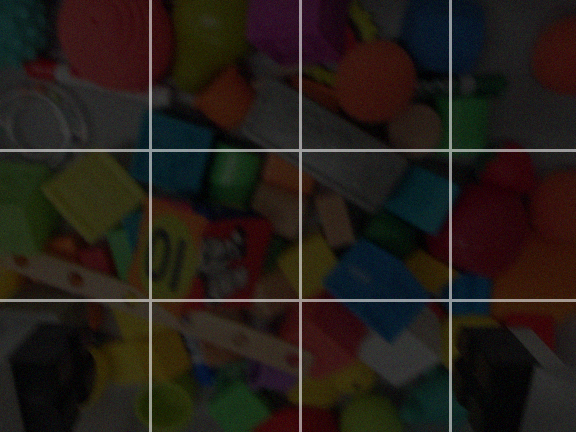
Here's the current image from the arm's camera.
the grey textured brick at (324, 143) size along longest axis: 0.127 m.
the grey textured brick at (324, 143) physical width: 0.050 m.
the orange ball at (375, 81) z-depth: 0.327 m.
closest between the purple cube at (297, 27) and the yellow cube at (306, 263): The purple cube.
